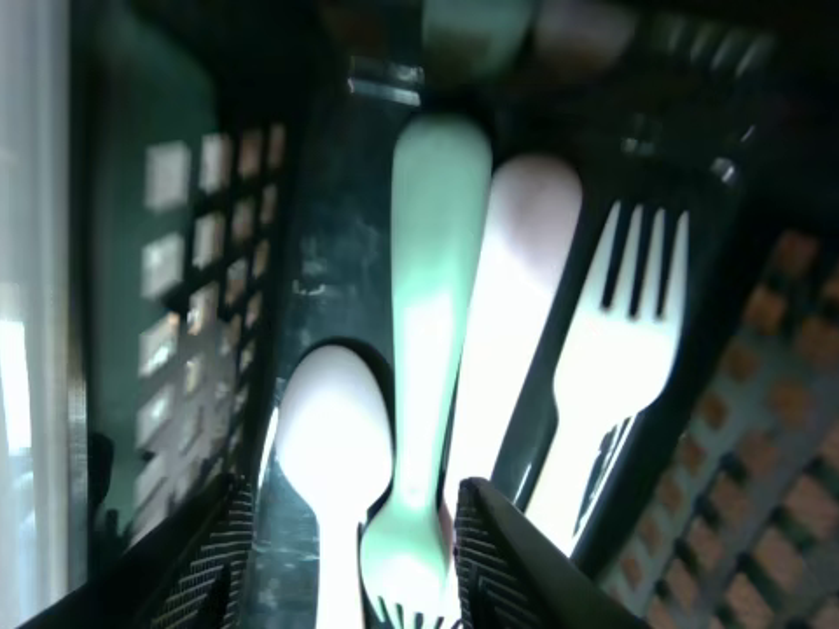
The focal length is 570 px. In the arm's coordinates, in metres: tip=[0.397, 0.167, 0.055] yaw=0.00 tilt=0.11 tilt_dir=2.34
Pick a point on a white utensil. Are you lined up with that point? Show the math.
White utensil: pixel (332, 428)
Spot straight below the gripper: (367, 370)
Gap right in the image ≈ -0.009 m
Gap up in the image ≈ -0.017 m
Image right, in the arm's axes = (cos(yaw), sin(yaw)) = (cos(0.00), sin(0.00)) = (1.000, 0.000)
Image up, in the arm's axes = (-sin(yaw), cos(yaw)) = (0.000, 1.000)
Move = gap right × image right + gap up × image up = -0.009 × (1.000, 0.000) + (-0.017) × (0.000, 1.000) = (-0.009, -0.017) m
Goal = tip + move = (0.397, 0.167) + (-0.009, -0.017) = (0.388, 0.150) m
Distance to move = √((-0.009)² + (-0.017)²) = 0.019 m
Lined up (within 0.02 m)? 0.019 < 0.02, so yes
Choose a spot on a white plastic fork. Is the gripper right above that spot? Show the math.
White plastic fork: pixel (621, 341)
Spot straight below the gripper: (367, 370)
Gap right in the image ≈ 0.062 m
Gap up in the image ≈ 0.012 m
Image right, in the arm's axes = (cos(yaw), sin(yaw)) = (cos(0.00), sin(0.00)) = (1.000, 0.000)
Image up, in the arm's axes = (-sin(yaw), cos(yaw)) = (0.000, 1.000)
Move = gap right × image right + gap up × image up = 0.062 × (1.000, 0.000) + 0.012 × (0.000, 1.000) = (0.062, 0.012) m
Goal = tip + move = (0.397, 0.167) + (0.062, 0.012) = (0.459, 0.179) m
Distance to move = √(0.062² + 0.012²) = 0.063 m
Lined up (within 0.02 m)? 0.063 ≥ 0.02, so no
